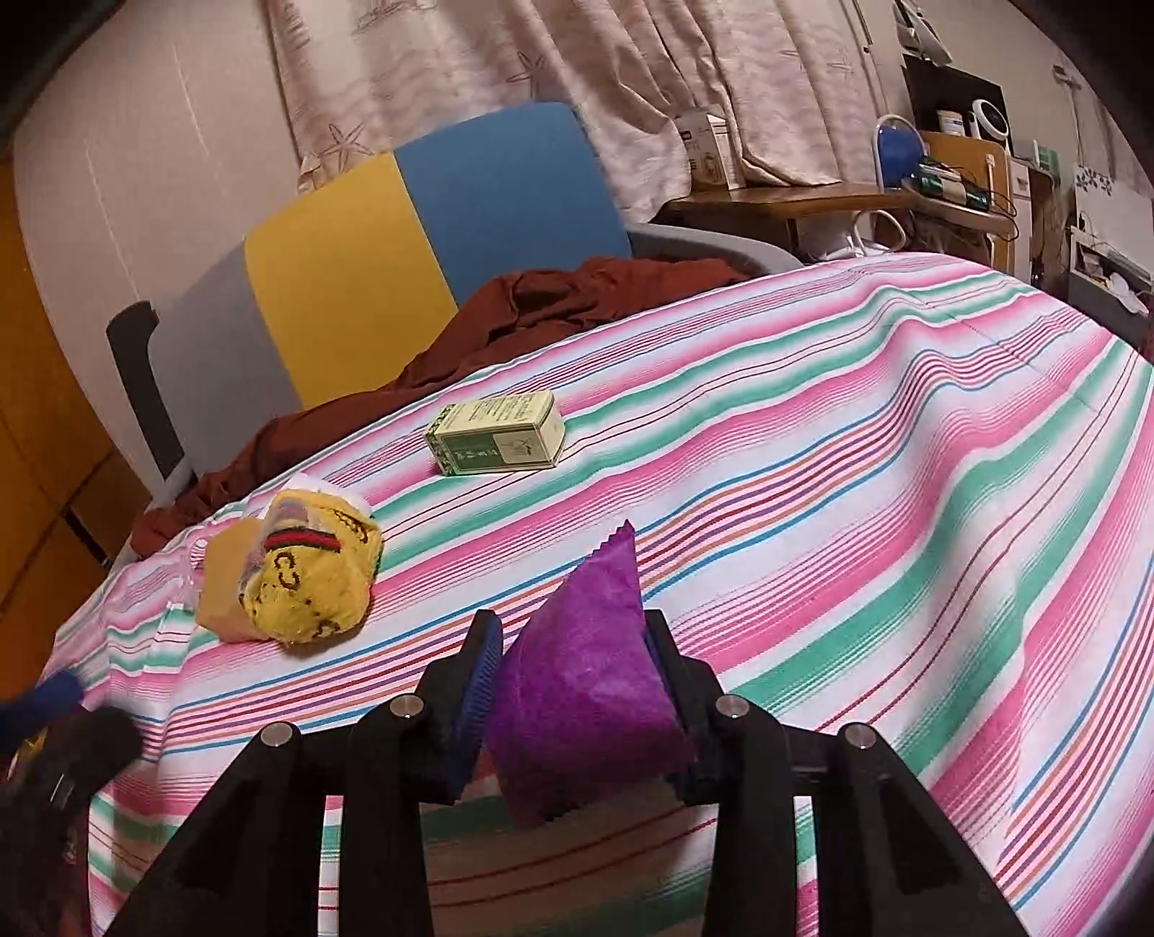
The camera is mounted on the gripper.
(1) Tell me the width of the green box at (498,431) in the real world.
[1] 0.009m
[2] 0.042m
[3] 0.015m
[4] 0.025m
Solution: [2]
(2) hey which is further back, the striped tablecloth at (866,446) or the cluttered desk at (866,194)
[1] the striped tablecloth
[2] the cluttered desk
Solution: [2]
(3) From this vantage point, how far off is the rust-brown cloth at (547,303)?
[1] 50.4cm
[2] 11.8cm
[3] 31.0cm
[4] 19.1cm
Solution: [1]
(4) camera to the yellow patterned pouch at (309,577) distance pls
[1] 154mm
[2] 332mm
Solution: [1]
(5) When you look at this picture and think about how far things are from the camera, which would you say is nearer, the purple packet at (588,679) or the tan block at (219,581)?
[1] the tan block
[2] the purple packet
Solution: [2]
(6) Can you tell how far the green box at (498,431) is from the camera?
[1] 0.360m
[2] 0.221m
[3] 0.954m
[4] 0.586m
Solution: [2]
